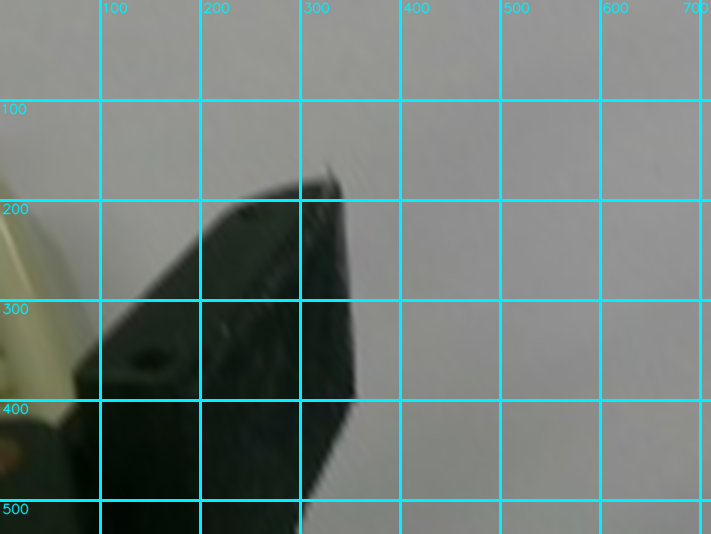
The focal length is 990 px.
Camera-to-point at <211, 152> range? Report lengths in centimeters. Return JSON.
{"answer_cm": 23.9}
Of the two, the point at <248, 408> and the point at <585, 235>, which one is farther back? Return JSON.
{"answer": "point at <585, 235>"}
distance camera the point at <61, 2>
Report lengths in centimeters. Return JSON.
{"answer_cm": 27.6}
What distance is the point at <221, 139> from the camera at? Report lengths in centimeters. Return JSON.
{"answer_cm": 24.1}
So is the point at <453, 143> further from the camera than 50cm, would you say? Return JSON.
{"answer": false}
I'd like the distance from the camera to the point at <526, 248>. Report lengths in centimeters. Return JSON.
{"answer_cm": 21.1}
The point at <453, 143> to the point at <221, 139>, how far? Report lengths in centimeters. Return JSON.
{"answer_cm": 5.4}
